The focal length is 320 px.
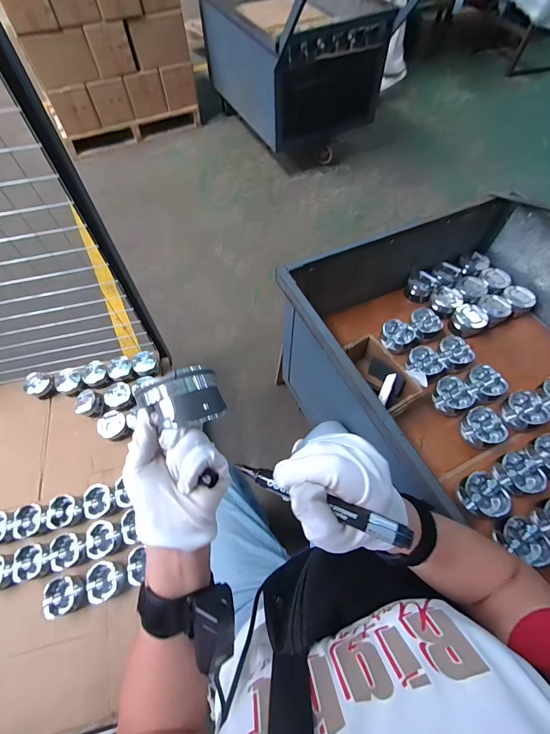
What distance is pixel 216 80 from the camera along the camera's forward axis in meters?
2.178

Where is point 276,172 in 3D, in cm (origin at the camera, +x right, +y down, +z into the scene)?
(0.9, -123.9, 207.0)

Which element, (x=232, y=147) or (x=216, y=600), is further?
(x=232, y=147)

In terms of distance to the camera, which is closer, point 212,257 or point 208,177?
point 212,257

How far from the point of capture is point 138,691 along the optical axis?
0.277 m

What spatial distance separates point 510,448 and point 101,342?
4.901 ft

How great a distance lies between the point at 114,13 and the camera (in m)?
1.807

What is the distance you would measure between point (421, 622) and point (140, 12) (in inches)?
112.03

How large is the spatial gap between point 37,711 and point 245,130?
2895 millimetres

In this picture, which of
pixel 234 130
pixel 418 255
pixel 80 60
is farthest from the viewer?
pixel 234 130

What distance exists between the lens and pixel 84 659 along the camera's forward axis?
29.20 inches

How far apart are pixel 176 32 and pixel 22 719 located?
9.966 ft

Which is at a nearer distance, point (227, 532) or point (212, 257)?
point (227, 532)

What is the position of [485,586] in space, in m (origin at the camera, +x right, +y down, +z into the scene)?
(0.210, 0.220, 0.312)

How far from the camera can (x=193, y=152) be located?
2243mm

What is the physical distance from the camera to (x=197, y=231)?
1907mm

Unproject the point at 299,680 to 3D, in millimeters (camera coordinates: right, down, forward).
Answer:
(18, 228, 225)

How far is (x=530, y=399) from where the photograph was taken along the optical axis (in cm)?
74.4

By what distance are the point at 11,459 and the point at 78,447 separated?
203 mm

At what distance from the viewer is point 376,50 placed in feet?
5.549

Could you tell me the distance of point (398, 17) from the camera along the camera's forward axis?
5.229 ft

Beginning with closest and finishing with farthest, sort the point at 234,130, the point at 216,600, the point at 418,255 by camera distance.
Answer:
the point at 216,600 → the point at 418,255 → the point at 234,130

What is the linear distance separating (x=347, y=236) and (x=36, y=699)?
6.657ft
